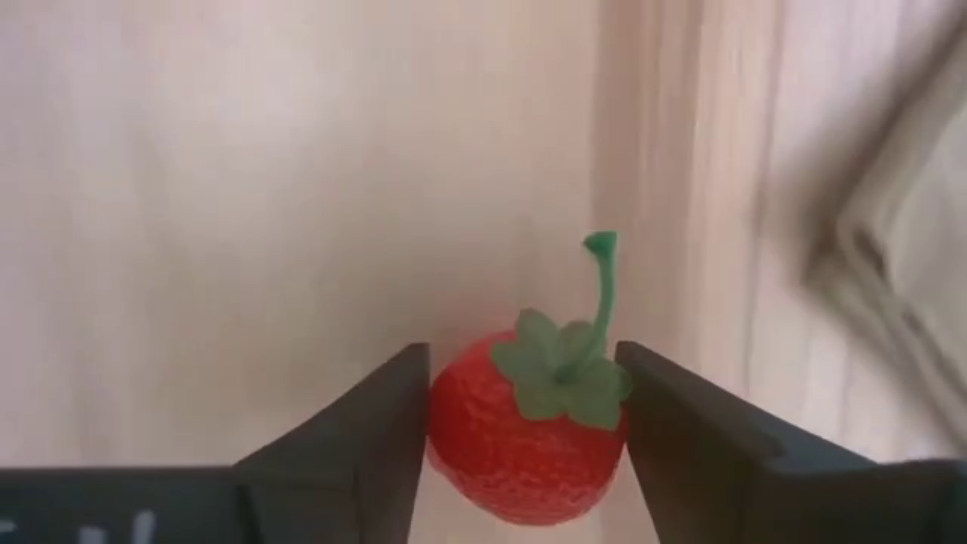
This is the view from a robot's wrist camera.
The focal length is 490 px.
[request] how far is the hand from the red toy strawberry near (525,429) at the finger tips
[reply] The gap is 0.9 in.
